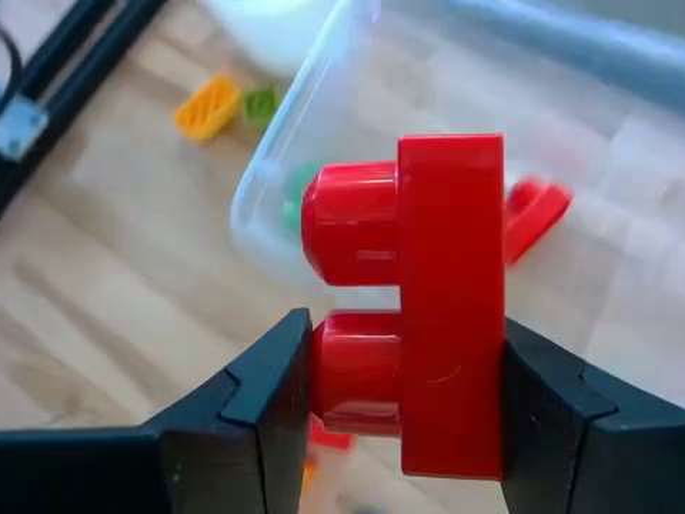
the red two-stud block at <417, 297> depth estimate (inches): 3.3
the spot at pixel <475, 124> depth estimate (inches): 15.7
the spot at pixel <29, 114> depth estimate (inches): 17.8
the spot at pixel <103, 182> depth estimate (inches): 17.7
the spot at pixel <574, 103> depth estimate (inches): 15.3
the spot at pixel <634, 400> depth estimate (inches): 2.5
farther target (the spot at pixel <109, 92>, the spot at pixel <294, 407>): spot at pixel <109, 92>
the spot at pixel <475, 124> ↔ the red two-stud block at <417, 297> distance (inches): 13.8
